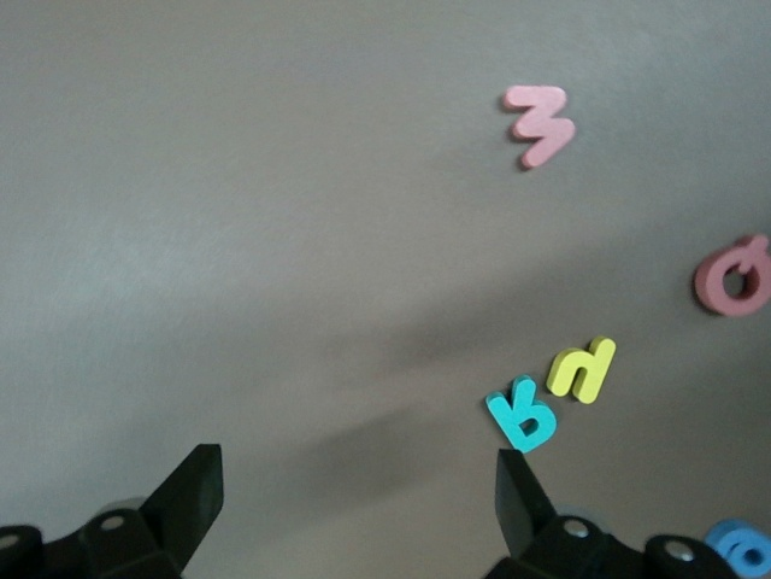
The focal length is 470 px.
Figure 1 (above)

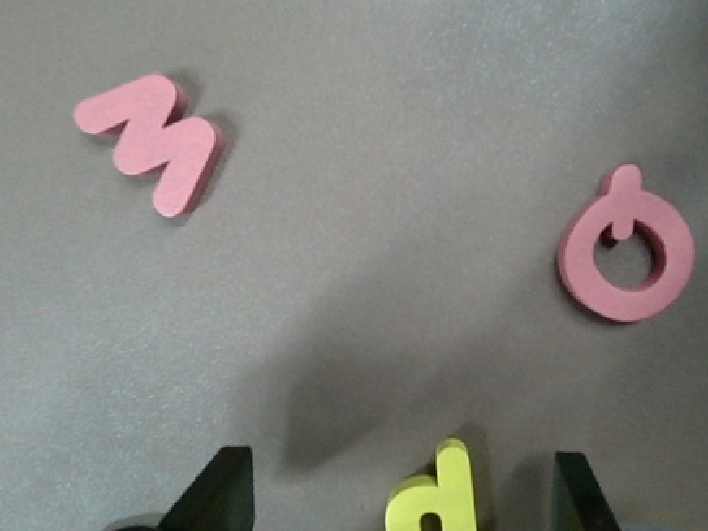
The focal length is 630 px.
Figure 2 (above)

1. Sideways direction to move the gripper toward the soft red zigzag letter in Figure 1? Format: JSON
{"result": "right"}
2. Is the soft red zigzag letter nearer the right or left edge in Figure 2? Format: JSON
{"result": "left"}
